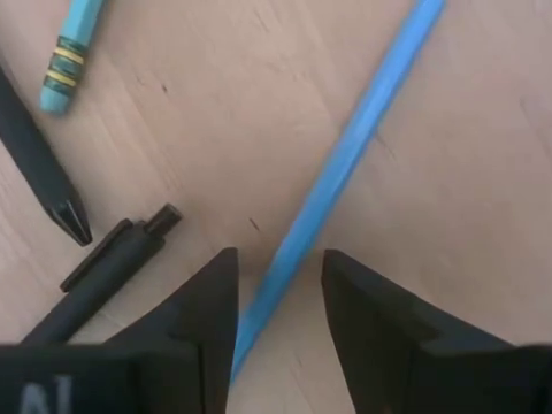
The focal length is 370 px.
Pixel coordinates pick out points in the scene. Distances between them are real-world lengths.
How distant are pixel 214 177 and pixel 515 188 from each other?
0.252 feet

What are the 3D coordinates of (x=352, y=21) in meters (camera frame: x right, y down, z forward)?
(0.019, -0.046, 0.093)

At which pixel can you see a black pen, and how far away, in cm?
(109, 267), 9.3 cm

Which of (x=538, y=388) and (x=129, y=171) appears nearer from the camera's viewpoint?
(x=538, y=388)

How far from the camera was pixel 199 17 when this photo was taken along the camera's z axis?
9.2 cm

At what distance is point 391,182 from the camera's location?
97 mm

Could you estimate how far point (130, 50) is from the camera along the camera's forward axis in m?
0.093

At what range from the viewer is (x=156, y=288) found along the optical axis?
10.0 cm

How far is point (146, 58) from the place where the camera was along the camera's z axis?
0.093 meters

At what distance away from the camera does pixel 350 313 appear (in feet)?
0.293

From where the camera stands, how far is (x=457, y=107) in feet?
0.313

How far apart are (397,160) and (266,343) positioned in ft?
0.195

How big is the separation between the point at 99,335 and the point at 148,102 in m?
0.065

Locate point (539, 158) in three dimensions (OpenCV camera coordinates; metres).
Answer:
(0.066, -0.012, 0.097)

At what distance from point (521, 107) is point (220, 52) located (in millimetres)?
76

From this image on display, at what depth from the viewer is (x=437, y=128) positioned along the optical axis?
96 millimetres

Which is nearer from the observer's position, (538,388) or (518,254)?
(538,388)

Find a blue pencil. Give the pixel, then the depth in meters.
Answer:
[345,167], 0.095 meters
